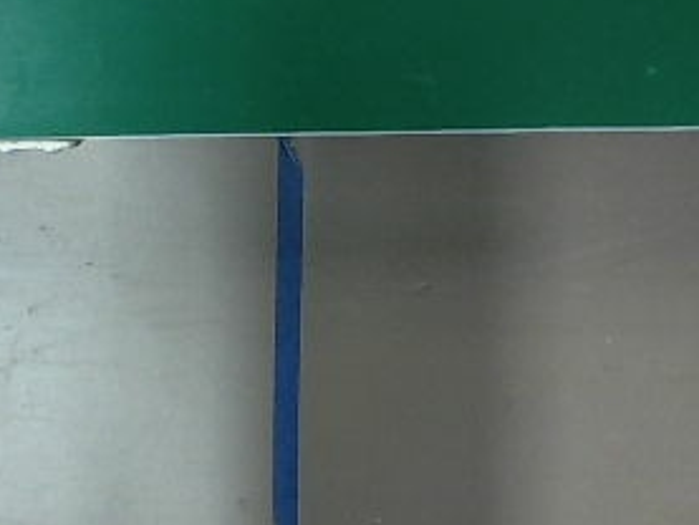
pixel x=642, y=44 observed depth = 388 mm
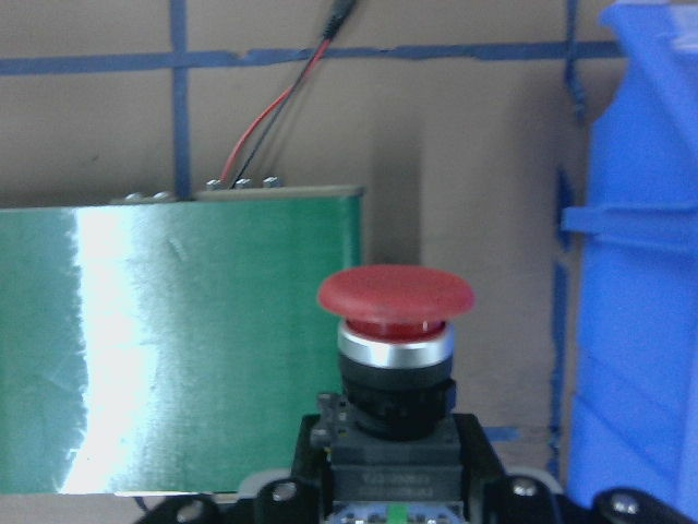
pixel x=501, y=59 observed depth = 307 mm
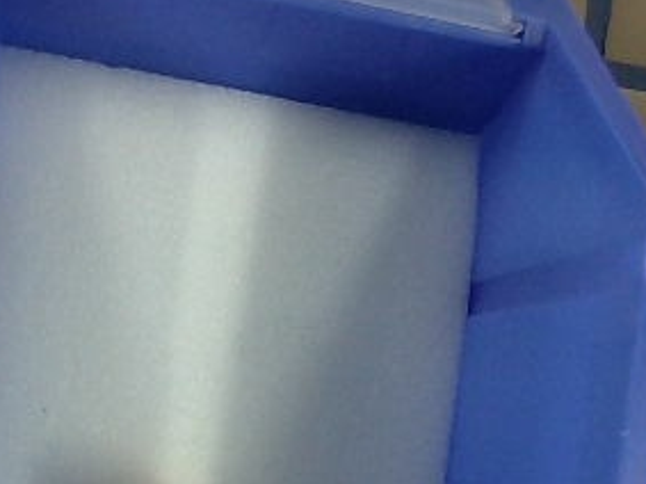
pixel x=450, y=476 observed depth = 366 mm
